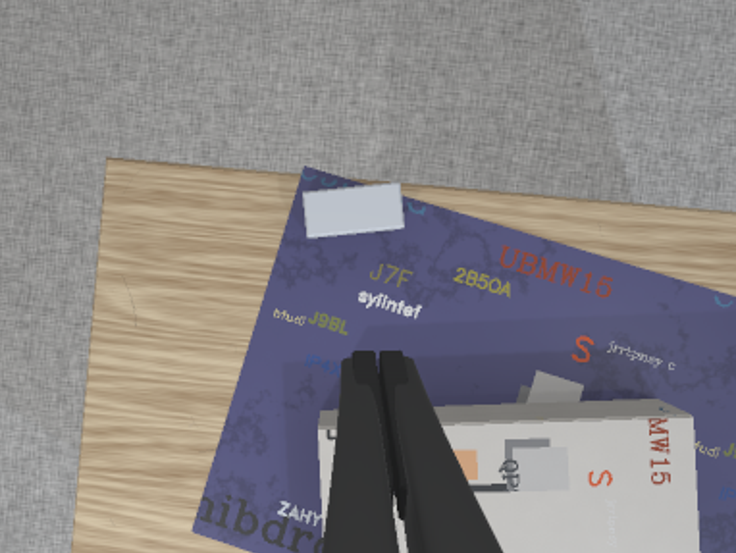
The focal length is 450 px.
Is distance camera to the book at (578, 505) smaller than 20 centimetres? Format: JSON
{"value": false}
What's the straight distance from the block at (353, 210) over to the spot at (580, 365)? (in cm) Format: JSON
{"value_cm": 15.4}
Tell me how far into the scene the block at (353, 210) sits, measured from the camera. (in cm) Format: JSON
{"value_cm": 23.5}
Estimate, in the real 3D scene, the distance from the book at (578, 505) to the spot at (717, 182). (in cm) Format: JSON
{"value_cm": 101.6}
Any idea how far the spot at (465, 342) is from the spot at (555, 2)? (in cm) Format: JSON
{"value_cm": 98.2}
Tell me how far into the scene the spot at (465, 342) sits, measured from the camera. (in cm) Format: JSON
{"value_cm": 26.3}
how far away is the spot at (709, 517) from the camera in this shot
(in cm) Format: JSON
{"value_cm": 27.6}
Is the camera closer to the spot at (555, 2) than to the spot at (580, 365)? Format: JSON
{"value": false}
